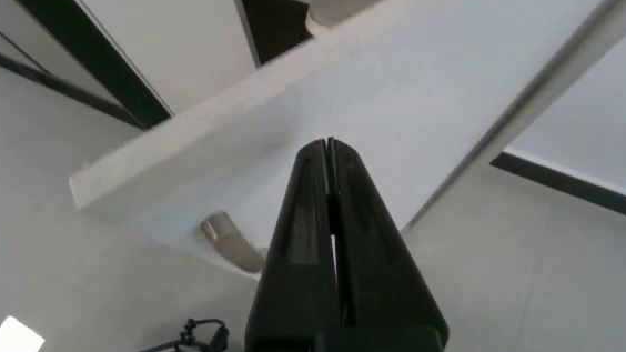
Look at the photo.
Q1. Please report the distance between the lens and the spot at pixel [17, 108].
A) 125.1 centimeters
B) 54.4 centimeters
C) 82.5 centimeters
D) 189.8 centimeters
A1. A

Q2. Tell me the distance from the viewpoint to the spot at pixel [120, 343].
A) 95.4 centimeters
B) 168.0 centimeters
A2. A

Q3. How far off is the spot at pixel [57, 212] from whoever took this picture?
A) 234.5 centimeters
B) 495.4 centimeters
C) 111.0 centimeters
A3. C

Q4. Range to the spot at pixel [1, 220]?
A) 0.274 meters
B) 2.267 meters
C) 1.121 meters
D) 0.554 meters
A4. C

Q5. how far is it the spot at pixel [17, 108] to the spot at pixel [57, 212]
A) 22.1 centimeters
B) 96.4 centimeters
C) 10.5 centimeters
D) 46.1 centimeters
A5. D

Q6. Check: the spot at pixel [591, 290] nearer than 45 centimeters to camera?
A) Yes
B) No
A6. B

